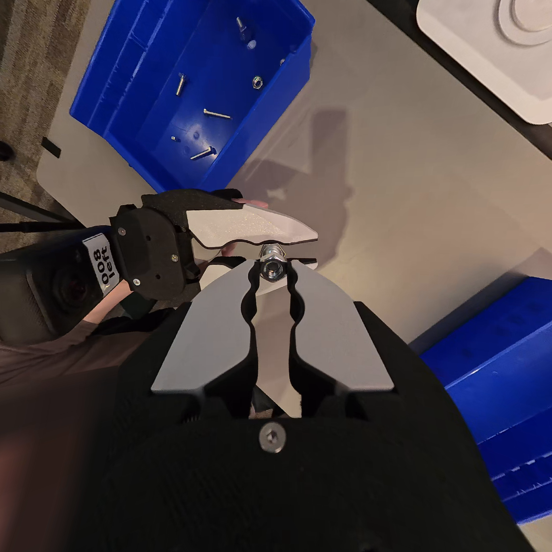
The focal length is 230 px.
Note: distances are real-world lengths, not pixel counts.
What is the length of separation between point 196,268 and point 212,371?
12.9cm

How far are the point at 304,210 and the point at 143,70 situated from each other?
321mm

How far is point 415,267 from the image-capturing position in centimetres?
36.3

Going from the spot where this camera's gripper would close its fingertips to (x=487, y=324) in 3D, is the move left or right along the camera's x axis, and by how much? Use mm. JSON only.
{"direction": "right", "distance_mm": 296}

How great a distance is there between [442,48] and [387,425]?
1.439 ft

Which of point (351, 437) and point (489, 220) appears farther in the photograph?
point (489, 220)

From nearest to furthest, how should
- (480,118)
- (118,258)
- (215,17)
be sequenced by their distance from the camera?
1. (118,258)
2. (480,118)
3. (215,17)

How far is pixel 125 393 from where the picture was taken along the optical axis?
0.06 meters

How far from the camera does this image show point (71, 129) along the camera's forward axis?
449 mm

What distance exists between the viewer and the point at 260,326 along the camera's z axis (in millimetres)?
453

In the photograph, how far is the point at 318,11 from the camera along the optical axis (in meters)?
0.32

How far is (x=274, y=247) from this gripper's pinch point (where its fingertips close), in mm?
16

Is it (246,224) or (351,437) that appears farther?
(246,224)

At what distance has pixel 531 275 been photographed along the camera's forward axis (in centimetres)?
32.9

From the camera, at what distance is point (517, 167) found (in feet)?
1.00

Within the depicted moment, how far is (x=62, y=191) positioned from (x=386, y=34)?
64.0 cm

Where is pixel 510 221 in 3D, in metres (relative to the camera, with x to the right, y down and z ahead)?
(0.324, -0.076, 0.320)

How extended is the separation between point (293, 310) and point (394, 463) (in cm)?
6.8

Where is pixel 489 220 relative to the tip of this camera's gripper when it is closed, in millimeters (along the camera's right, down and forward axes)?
(301, -71, 180)

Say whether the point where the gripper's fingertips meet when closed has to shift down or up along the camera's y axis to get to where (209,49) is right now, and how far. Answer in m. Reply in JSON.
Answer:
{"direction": "up", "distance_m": 0.342}

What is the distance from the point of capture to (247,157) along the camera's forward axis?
37.7 cm

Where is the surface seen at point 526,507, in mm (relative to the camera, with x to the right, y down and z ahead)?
(342, 316, 317)

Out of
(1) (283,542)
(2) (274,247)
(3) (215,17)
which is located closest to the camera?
(1) (283,542)

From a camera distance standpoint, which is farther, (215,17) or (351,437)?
(215,17)

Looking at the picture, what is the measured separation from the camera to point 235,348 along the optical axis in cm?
7.6

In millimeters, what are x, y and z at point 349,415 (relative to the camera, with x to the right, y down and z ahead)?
(20, 39, 64)

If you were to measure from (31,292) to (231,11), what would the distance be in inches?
18.15
